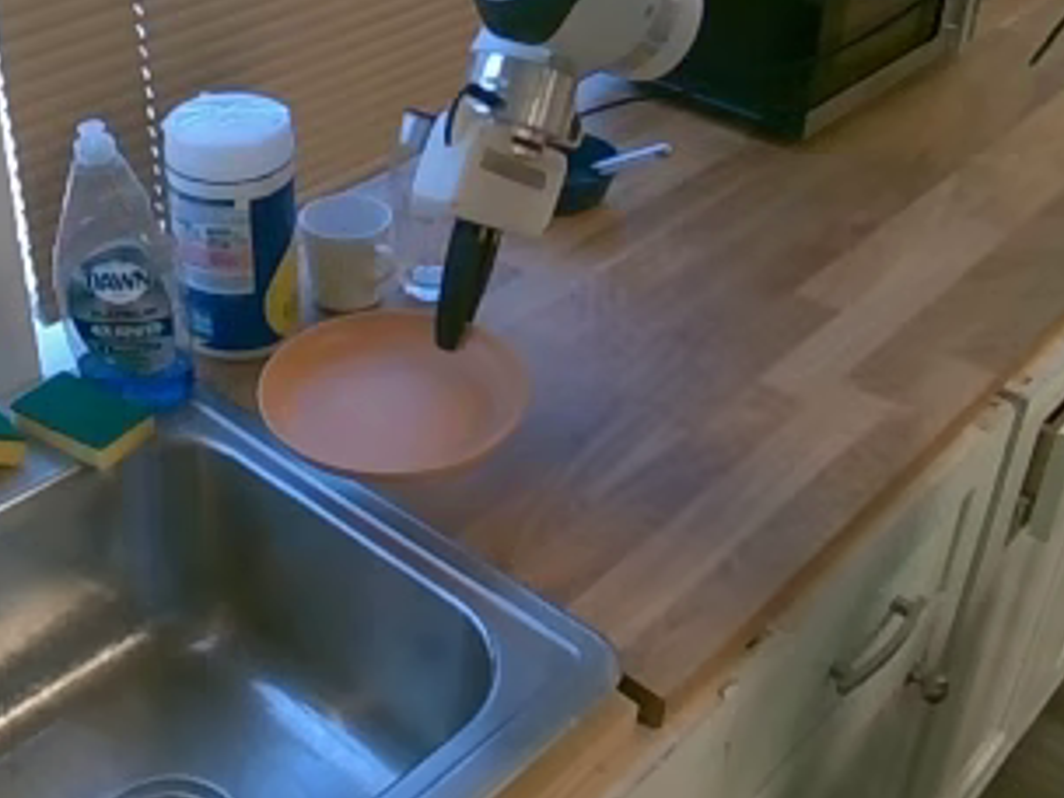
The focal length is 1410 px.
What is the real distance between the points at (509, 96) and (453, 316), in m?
0.176
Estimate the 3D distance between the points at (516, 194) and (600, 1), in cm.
20.3
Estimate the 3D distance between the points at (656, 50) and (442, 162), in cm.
16.9
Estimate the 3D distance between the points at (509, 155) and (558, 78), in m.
0.069
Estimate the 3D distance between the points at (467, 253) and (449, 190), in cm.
9.2
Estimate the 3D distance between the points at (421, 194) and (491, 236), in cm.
10.5
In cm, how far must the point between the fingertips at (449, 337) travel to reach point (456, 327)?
1.6
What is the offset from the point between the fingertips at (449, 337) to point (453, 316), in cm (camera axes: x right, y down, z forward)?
0.2, -1.7, -1.2
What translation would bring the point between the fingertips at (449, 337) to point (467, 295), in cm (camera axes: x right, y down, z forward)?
1.2, -3.3, -1.9
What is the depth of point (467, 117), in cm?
101.3
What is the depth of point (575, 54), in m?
0.980
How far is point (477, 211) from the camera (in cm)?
104.8
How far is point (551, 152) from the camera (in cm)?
111.3
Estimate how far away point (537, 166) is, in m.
1.127
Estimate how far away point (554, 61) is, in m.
1.052
